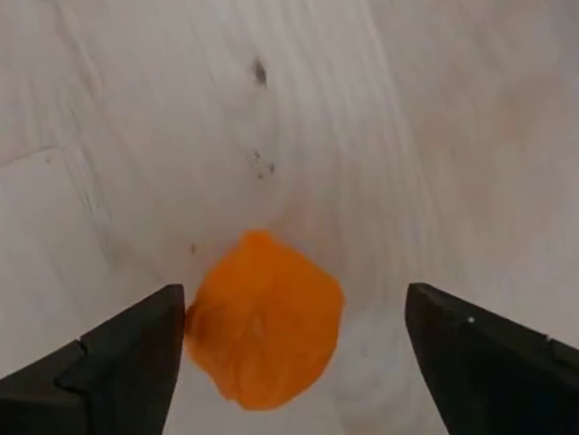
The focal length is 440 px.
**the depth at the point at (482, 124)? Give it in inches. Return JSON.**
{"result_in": 5.2}

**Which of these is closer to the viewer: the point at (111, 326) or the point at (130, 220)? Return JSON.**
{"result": "point at (111, 326)"}

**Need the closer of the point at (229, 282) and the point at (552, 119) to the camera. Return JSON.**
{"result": "point at (229, 282)"}

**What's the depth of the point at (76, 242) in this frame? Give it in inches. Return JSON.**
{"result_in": 4.8}

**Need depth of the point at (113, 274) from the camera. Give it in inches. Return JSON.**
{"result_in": 4.9}

